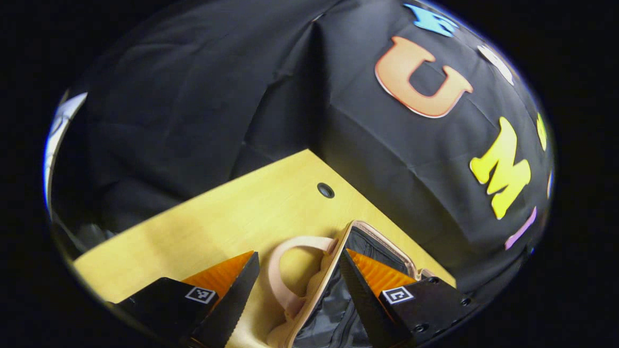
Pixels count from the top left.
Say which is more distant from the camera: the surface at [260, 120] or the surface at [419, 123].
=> the surface at [260, 120]
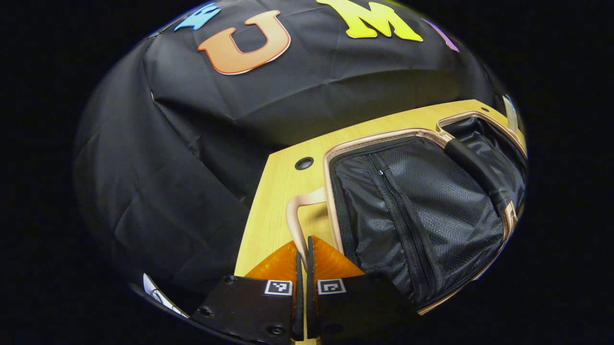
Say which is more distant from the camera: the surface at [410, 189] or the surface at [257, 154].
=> the surface at [257, 154]
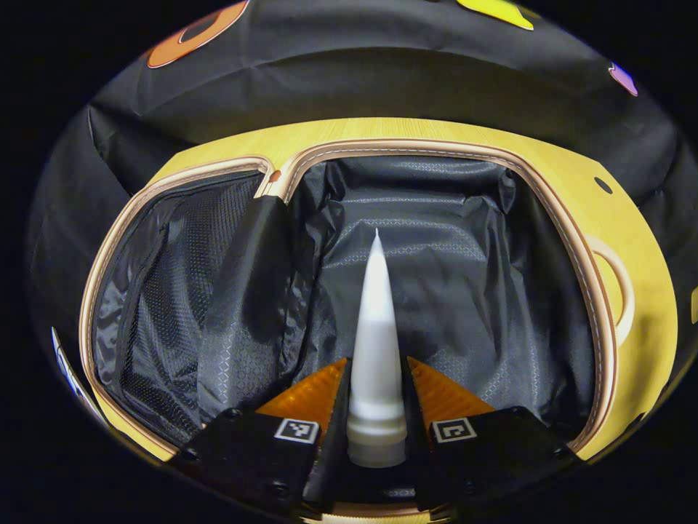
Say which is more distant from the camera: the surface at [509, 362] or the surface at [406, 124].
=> the surface at [406, 124]
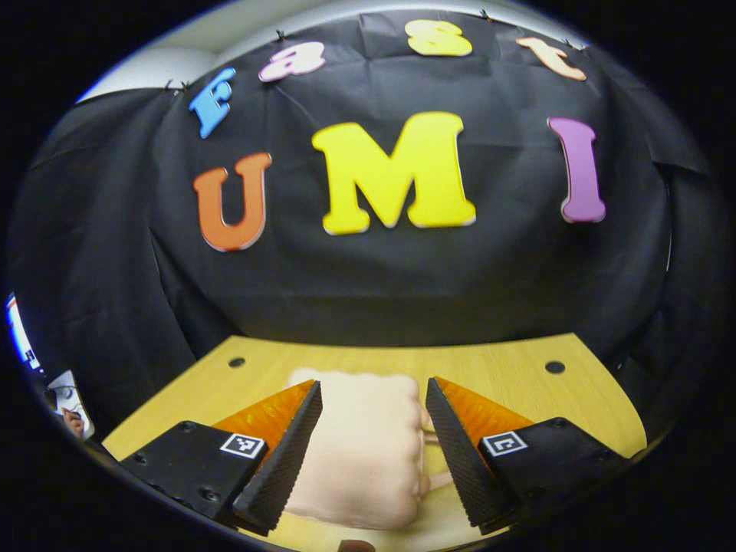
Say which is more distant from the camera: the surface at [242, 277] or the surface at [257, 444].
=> the surface at [242, 277]
